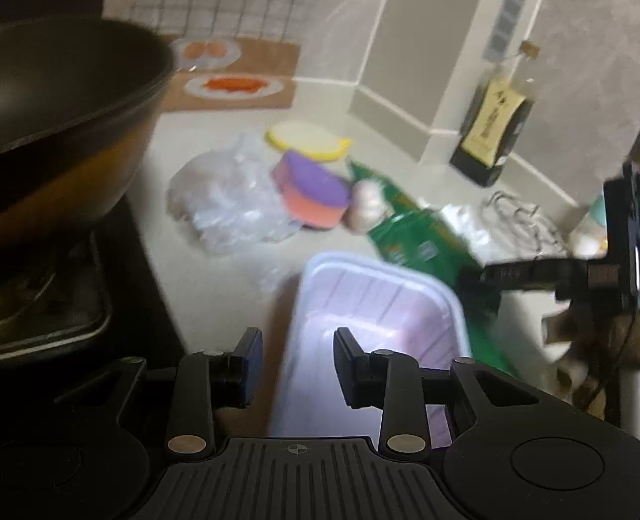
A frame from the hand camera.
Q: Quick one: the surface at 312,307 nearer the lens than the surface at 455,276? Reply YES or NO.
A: YES
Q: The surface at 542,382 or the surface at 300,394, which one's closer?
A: the surface at 300,394
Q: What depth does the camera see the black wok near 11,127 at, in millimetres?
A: 236 millimetres
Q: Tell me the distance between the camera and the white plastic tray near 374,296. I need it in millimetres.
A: 269 millimetres
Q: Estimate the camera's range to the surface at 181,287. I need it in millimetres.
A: 266 millimetres
